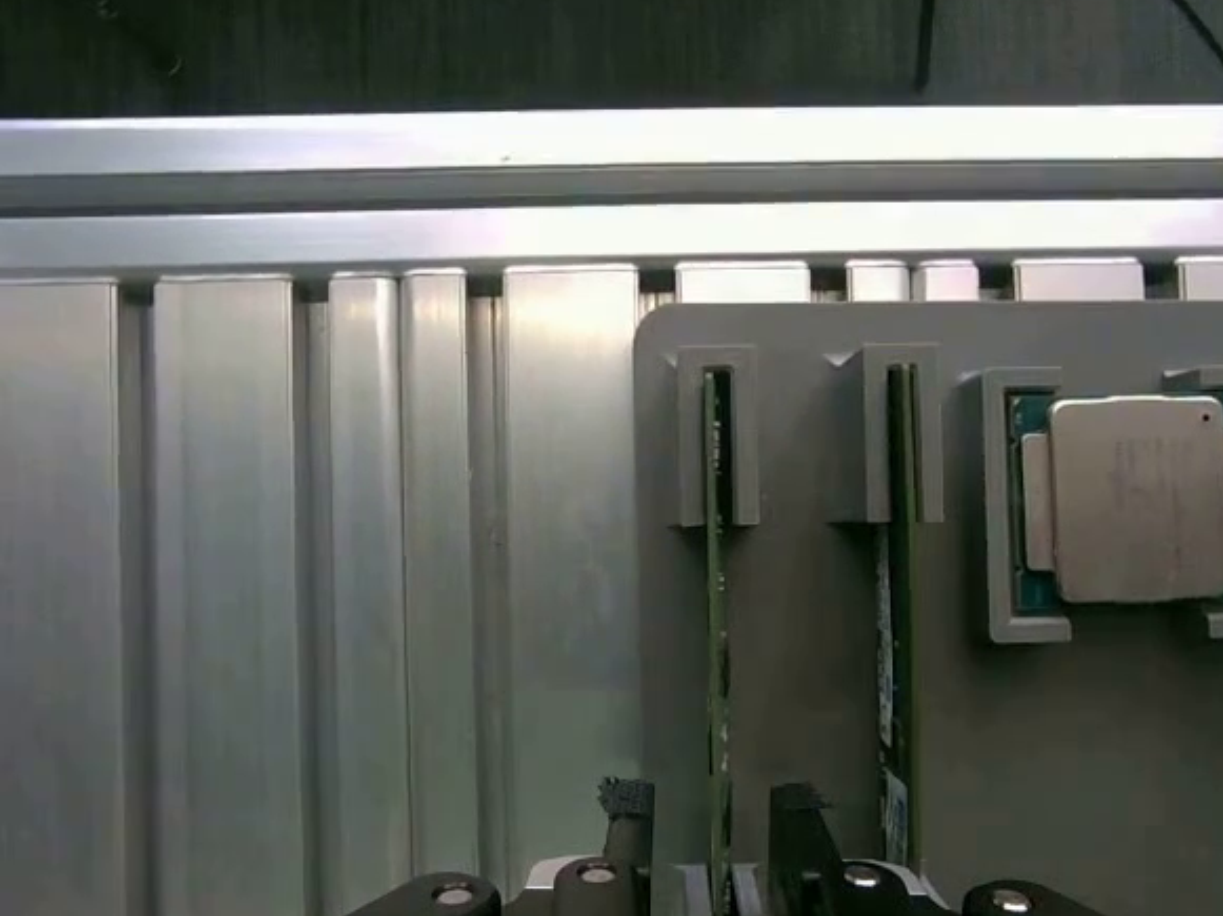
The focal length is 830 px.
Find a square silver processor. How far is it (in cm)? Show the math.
Location: (1139, 531)
Opposite edges: (1123, 396), (1134, 600)
Apparent size = √((1134 - 1123)² + (600 - 396)²) = 204 px
Actual size ≈ 4.3 cm
Depth = focal length × actual size / apparent size = 830 × 4.3 / 204 = 17.5 cm
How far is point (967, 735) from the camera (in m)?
0.182
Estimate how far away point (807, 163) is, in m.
0.195
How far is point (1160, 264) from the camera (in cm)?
19.7
